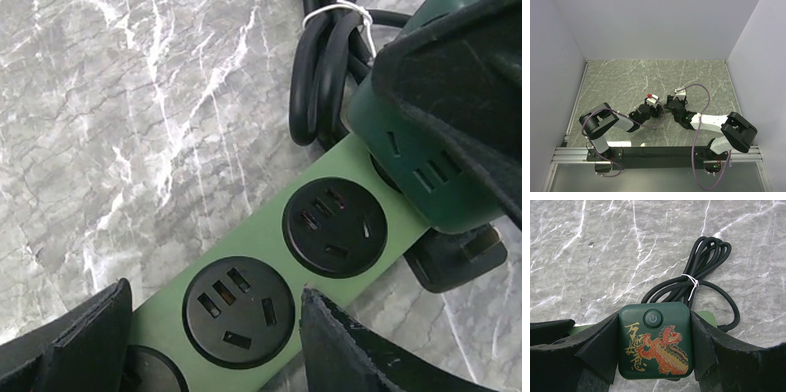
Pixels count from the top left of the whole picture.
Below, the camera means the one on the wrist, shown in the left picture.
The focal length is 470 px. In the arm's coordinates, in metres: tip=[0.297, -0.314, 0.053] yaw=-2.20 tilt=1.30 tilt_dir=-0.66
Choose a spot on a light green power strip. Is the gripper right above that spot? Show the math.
Light green power strip: pixel (254, 310)
Going straight down, the gripper lands at: (215, 298)
Gap right in the picture ≈ 0.013 m
Gap up in the picture ≈ -0.003 m
Picture right, in the arm's axes = (cos(yaw), sin(yaw)) = (cos(-2.20), sin(-2.20)) = (-0.589, -0.808)
Picture up, in the arm's axes = (-sin(yaw), cos(yaw)) = (0.808, -0.589)
Move = gap right · picture right + gap up · picture up = 0.013 · (-0.589, -0.808) + (-0.003) · (0.808, -0.589) = (-0.010, -0.009) m
New position = tip + move = (0.297, -0.314) + (-0.010, -0.009) = (0.287, -0.323) m
Distance to move = √((-0.010)² + (-0.009)²) = 0.013 m
Lined up (within 0.02 m)? 0.013 < 0.02, so yes
